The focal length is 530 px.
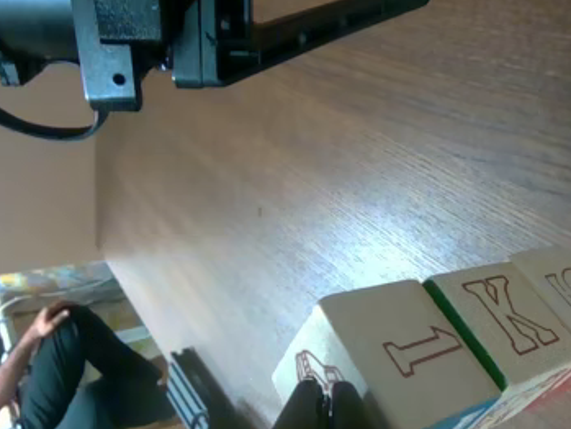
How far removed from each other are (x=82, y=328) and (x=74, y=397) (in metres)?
0.220

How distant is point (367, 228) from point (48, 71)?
1.939ft

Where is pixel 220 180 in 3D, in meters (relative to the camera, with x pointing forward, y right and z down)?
(0.466, -0.056, -0.029)

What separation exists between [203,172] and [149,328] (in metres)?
0.271

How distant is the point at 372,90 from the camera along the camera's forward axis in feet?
0.971

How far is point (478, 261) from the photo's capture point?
24.8 cm

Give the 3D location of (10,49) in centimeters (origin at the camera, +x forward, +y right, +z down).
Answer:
(16.4, -8.2, -4.9)

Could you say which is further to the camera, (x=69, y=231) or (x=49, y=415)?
(x=49, y=415)

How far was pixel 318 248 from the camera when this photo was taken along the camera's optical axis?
1.172ft

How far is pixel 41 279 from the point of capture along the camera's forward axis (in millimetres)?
2372

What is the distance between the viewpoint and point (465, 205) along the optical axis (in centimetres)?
25.1

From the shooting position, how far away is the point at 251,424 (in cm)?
47.2

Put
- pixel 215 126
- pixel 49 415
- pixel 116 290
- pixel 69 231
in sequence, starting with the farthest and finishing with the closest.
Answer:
pixel 116 290 → pixel 49 415 → pixel 69 231 → pixel 215 126

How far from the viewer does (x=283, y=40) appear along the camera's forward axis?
0.168m

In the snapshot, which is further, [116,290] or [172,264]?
[116,290]

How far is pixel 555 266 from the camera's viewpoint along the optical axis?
14.5cm

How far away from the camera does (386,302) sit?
0.384 ft

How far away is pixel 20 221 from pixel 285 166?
544 millimetres

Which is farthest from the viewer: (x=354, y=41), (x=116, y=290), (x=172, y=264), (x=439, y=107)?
(x=116, y=290)

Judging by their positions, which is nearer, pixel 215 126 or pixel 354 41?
pixel 354 41

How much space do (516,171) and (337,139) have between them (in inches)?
4.89

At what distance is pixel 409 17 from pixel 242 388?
1.134 feet

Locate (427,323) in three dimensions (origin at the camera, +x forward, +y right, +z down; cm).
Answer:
(11.5, 3.2, 2.4)
